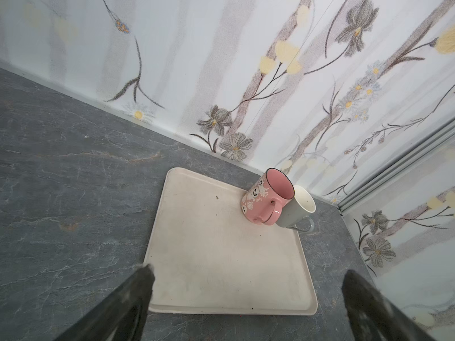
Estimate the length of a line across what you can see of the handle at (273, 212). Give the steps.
Actual span ≈ 4.7 cm
Endpoints: (268, 225), (277, 203)
Span in the image = √((277 − 268)² + (225 − 203)²) = 24 px
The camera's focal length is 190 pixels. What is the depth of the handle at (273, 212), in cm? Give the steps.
Depth = focal length × actual span ÷ span in the image = 190 × 4.7 ÷ 24 = 37.2 cm
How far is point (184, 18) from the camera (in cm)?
39.6
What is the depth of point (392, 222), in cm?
72.5
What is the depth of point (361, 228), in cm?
81.0
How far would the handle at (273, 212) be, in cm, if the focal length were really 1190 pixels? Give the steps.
Depth = focal length × actual span ÷ span in the image = 1190 × 4.7 ÷ 24 = 233.0 cm
